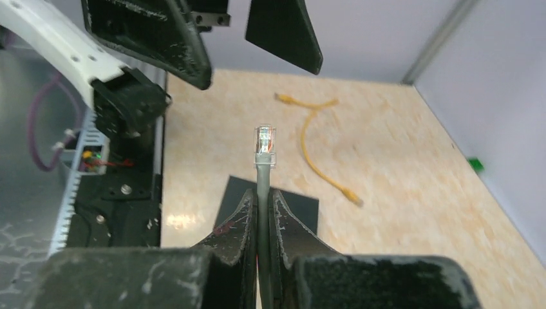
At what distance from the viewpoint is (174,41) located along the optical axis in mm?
133

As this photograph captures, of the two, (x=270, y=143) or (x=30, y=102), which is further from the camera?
(x=30, y=102)

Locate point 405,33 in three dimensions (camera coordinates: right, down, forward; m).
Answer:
(0.364, -0.338, 0.760)

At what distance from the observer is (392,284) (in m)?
0.031

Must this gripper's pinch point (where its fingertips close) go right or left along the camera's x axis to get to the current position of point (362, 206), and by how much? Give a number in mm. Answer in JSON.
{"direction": "right", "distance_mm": 172}

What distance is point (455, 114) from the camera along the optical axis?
75.3 cm

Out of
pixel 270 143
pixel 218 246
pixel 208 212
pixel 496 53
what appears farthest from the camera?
pixel 496 53

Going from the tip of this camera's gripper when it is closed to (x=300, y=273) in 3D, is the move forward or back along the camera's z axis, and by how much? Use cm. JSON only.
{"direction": "back", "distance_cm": 11.4}

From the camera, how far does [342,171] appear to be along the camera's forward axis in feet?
1.853

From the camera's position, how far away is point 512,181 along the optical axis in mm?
621

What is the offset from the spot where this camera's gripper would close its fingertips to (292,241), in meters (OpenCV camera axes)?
(0.010, 0.004, -0.068)

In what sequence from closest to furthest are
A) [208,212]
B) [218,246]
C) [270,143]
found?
[218,246] → [270,143] → [208,212]

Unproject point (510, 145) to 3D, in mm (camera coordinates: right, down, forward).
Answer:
(539, -24, 625)

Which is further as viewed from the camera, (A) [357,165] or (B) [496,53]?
(B) [496,53]

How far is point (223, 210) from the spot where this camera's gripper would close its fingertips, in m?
0.293

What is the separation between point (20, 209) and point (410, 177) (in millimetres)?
682

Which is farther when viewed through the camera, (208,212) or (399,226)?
(399,226)

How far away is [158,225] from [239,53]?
480mm

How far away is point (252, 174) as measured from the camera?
50.8cm

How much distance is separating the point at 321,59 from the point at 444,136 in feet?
2.233

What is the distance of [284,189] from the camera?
19.87 inches

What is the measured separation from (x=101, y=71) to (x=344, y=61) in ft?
2.085

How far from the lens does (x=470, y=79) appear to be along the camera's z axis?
27.93 inches

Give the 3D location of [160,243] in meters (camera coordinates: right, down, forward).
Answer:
(-0.162, 0.125, 0.399)

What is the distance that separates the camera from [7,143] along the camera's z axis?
42.4 cm

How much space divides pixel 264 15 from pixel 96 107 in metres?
0.277

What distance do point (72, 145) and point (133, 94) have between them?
17.9 centimetres
